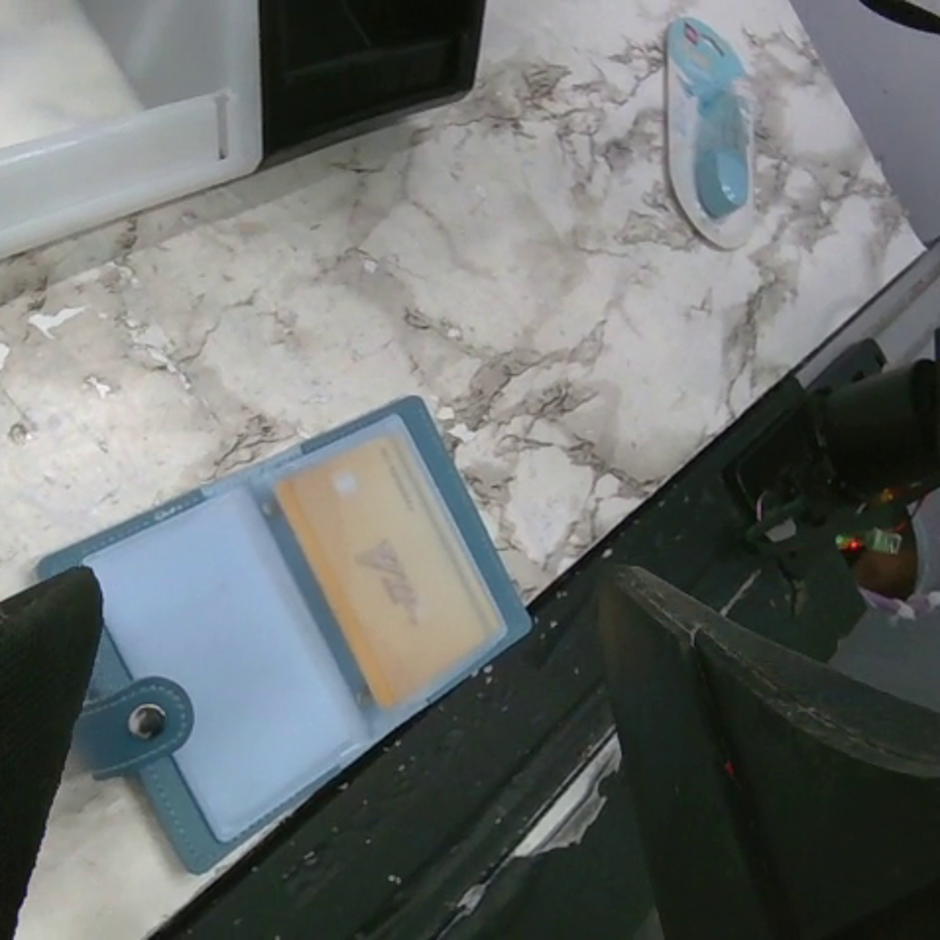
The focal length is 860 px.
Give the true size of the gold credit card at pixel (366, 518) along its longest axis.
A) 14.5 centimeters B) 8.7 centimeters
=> B
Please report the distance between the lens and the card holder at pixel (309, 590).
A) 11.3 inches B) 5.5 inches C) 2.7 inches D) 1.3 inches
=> A
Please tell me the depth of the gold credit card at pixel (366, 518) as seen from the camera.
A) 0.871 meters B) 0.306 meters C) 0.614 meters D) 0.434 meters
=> B
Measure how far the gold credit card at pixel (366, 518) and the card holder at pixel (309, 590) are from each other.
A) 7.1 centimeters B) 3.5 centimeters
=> B
